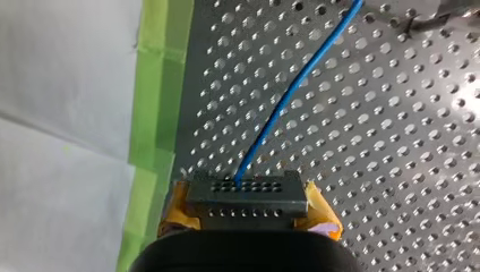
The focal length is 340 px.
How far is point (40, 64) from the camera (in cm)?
37.4
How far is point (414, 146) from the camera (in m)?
0.30
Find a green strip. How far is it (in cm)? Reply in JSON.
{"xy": [164, 36], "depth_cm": 32.7}
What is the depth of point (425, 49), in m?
0.28
